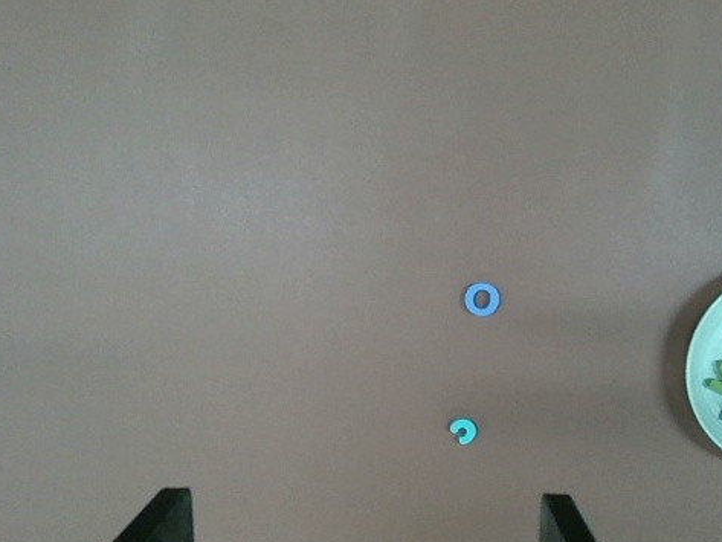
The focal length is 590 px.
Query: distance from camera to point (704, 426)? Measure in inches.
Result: 20.9 in.
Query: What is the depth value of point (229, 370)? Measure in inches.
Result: 23.3 in.
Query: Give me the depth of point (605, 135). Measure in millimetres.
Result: 557 mm.
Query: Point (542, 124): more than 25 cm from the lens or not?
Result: Yes.
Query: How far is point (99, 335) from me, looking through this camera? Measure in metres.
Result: 0.602 m.
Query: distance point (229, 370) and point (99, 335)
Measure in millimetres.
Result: 133 mm.
